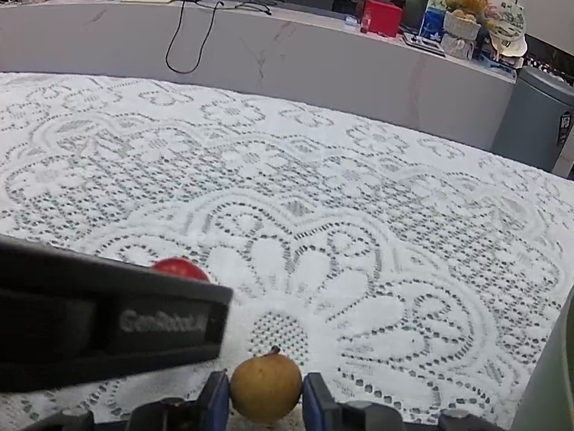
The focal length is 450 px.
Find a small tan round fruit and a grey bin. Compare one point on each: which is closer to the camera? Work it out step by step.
Small tan round fruit: at (265, 382), depth ≈ 13.5 cm
Grey bin: at (543, 107), depth ≈ 119.1 cm
Depths: 13.5 < 119.1
Closer to the camera: small tan round fruit
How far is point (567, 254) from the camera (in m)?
0.316
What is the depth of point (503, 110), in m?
1.442
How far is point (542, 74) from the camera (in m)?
1.207
